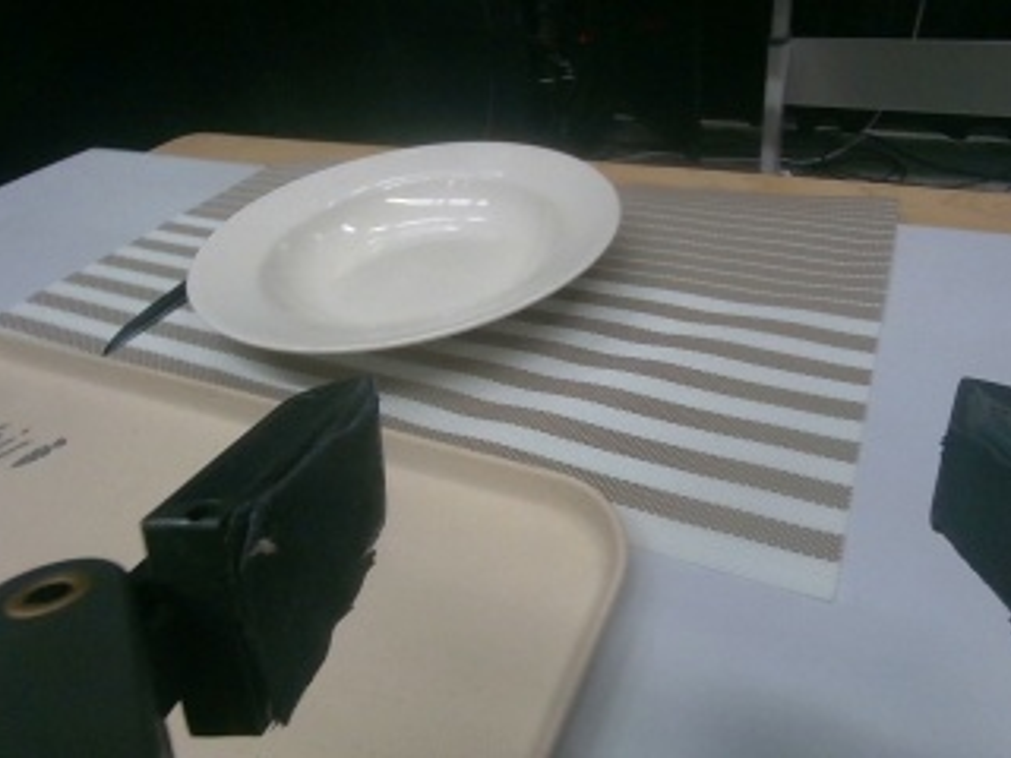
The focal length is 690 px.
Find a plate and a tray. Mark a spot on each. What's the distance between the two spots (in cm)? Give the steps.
Plate: at (405, 244), depth ≈ 38.8 cm
Tray: at (67, 434), depth ≈ 29.1 cm
Gap in the image plane ≈ 15.6 cm
Depth gap = 38.8 − 29.1 = 9.7 cm
Distance = √(gap in the image plane² + depth gap²) = √(15.6² + 9.7²) = 18.4 cm
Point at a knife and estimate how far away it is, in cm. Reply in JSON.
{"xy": [118, 339], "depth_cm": 34.8}
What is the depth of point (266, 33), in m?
1.37
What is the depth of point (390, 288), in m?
0.35
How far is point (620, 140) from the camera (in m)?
2.15
